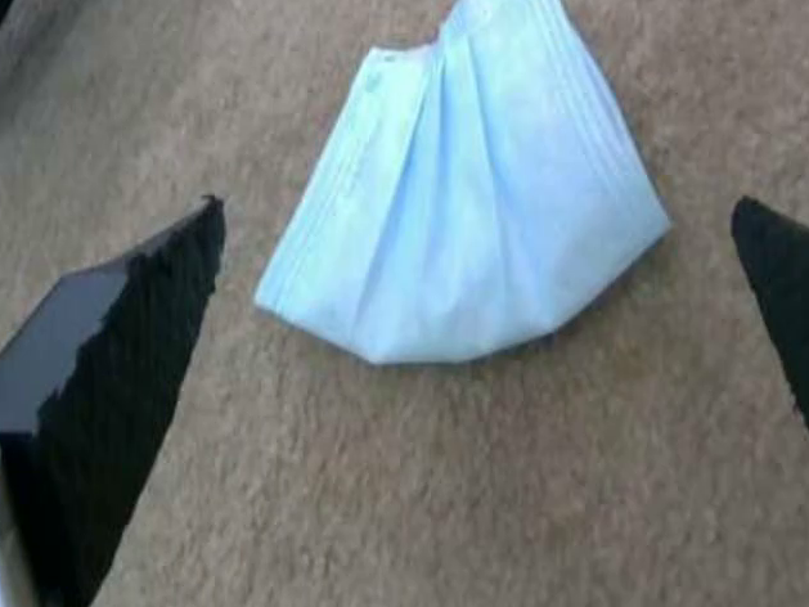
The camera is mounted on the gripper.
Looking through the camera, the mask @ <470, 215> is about 17.8cm away.
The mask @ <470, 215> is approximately 11.0cm in width.
